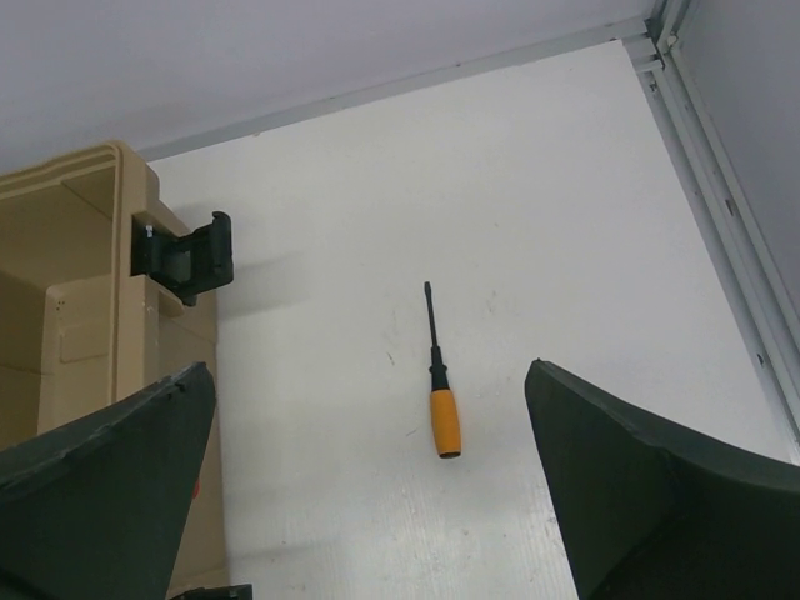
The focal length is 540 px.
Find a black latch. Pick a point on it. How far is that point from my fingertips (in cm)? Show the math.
Where the fingertips would meet: at (372, 365), depth ~ 14.9 cm
Black latch: at (185, 263), depth ~ 41.1 cm
Forward = object depth - fingertip depth = 41.1 - 14.9 = 26.2 cm
Right of the fingertips ~ -14.6 cm
Down from the fingertips ~ -4.8 cm
Total distance = sqrt(forward**2 + right**2 + down**2) = sqrt(26.2**2 + (-14.6)**2 + (-4.8)**2) = 30.4 cm
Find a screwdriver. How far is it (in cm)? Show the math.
Position in the image: (443, 400)
Opposite edges: (425, 283), (450, 457)
Span in pixels = sqrt((450 - 425)**2 + (457 - 283)**2) = 176 px
True span ~ 16.0 cm
Depth = focal length * true span / span in pixels = 540 * 16.0 / 176 = 49.1 cm
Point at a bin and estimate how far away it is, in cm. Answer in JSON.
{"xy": [11, 330], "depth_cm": 51.8}
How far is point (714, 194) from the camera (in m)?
0.493
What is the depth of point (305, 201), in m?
0.559
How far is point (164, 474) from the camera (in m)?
0.112
